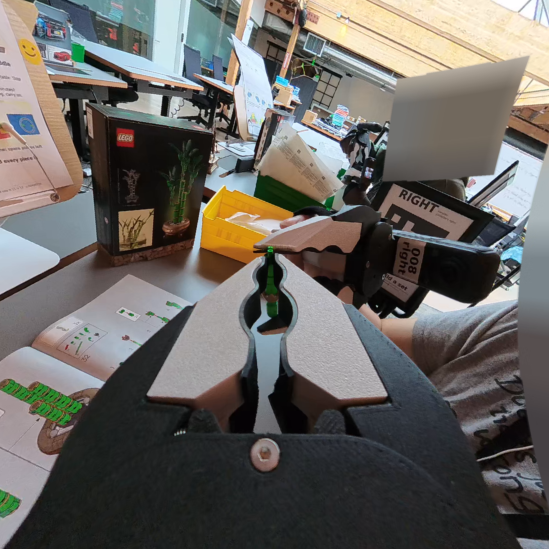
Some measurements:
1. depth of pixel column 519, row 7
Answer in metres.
4.588 m.
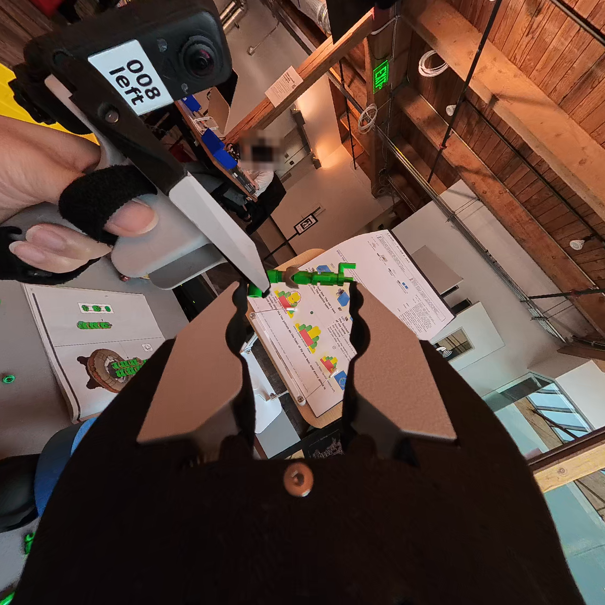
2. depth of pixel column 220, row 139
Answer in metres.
2.247 m.
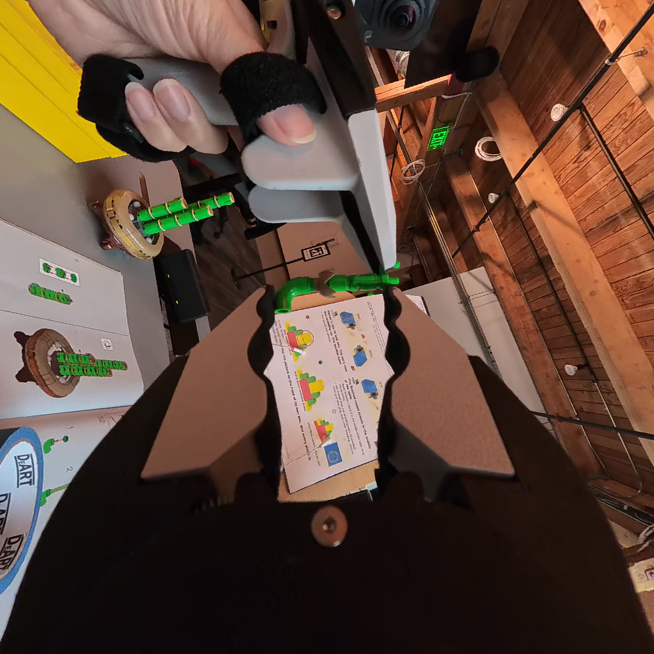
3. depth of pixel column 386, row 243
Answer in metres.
0.132 m.
